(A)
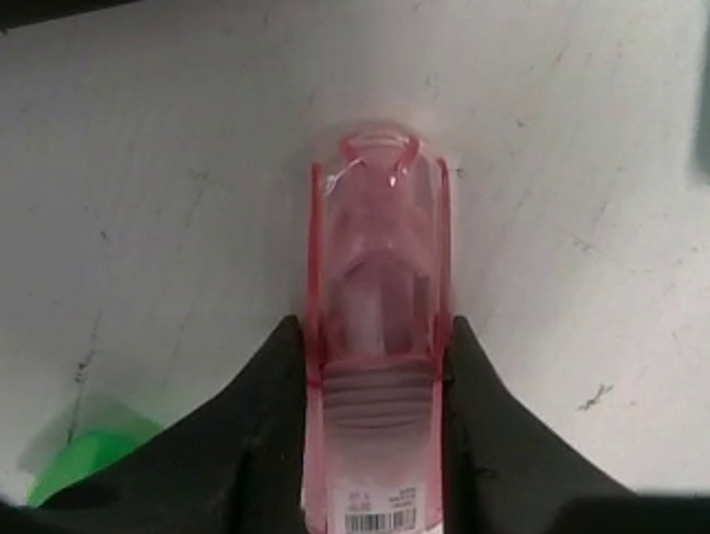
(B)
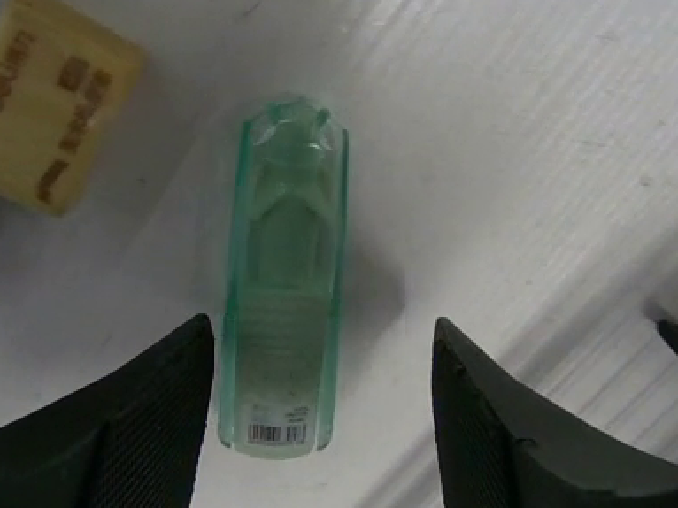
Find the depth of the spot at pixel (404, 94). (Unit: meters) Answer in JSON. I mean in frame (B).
{"answer_m": 0.136}
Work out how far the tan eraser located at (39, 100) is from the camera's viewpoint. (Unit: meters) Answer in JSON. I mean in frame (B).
{"answer_m": 0.113}
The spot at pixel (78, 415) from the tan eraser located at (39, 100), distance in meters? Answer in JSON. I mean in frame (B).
{"answer_m": 0.054}
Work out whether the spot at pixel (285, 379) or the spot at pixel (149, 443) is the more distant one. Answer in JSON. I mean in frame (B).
{"answer": "spot at pixel (285, 379)"}
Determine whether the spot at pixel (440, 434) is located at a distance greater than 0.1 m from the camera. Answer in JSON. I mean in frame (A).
{"answer": true}
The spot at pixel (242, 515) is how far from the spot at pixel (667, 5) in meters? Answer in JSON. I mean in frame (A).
{"answer_m": 0.088}
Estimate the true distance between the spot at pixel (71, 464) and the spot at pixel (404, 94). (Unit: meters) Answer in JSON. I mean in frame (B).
{"answer_m": 0.092}
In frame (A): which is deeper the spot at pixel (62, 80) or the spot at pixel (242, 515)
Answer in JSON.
{"answer": "spot at pixel (62, 80)"}
